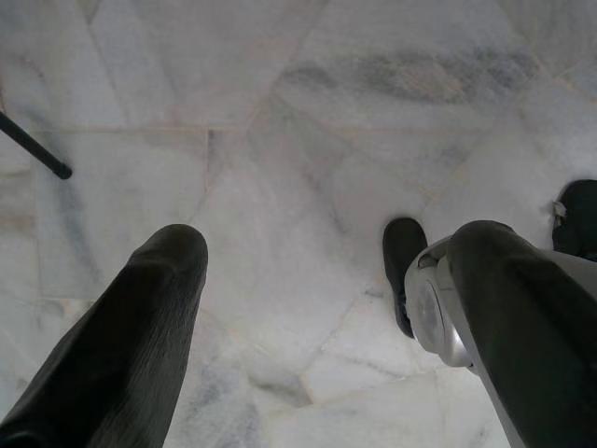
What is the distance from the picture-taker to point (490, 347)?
0.08 metres

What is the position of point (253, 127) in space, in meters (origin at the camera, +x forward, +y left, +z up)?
(0.612, 0.078, 0.156)

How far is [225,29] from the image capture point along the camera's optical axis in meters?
0.60

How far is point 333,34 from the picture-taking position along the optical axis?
1.910 feet

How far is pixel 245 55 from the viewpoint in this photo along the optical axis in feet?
1.98

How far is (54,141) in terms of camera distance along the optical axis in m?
0.66

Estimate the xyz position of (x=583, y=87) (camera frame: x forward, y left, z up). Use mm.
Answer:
(539, -402, 196)

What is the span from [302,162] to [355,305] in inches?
9.67

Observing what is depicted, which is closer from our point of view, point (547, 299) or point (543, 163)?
point (547, 299)

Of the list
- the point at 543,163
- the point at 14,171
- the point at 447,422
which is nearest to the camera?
the point at 543,163

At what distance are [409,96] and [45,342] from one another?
0.77 meters

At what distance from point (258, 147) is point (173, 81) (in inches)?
7.03

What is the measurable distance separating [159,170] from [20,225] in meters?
0.29

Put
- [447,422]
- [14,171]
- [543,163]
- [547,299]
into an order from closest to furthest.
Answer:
[547,299], [543,163], [447,422], [14,171]

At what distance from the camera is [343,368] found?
630 mm

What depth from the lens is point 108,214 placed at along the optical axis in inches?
25.80

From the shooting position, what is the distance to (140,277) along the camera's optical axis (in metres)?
0.07

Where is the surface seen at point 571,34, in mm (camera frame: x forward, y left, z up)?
(535, -381, 269)

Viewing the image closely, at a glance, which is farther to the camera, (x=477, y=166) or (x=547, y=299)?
(x=477, y=166)

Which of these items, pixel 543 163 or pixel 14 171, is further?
pixel 14 171

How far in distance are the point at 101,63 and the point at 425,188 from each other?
1.874 ft

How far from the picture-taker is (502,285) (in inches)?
3.02

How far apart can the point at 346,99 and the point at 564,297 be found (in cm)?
56.2
